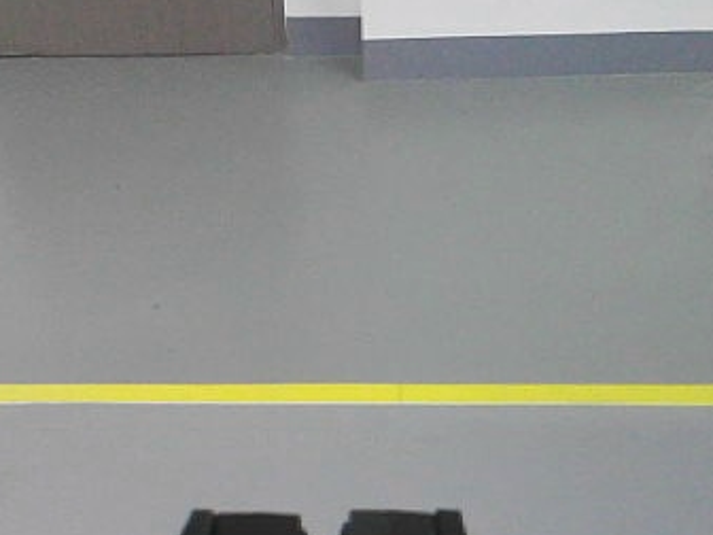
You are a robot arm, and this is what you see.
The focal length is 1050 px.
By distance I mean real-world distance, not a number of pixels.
Please compute the straight-line distance between the spot at pixel (620, 77) and the spot at pixel (669, 175). Answer: approximately 0.59 meters
From where the camera stands, is the spot at pixel (240, 81) or the spot at pixel (24, 160) closer? Answer: the spot at pixel (24, 160)
Please report the distance between the lens and the spot at pixel (620, 77). Answer: approximately 2.74 meters
Which sits in front relative to the camera, the spot at pixel (141, 353) or the spot at pixel (658, 39)? Answer: the spot at pixel (141, 353)
